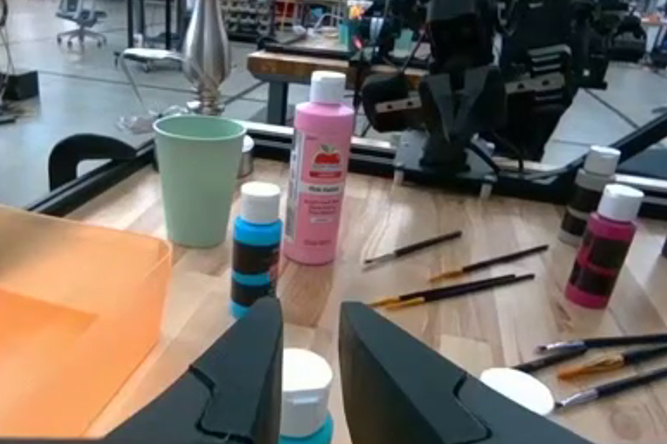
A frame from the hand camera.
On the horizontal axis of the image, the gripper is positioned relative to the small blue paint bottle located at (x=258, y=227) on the right.
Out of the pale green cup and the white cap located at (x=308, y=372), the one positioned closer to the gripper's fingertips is the white cap.
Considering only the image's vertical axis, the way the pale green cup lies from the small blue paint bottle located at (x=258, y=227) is up.
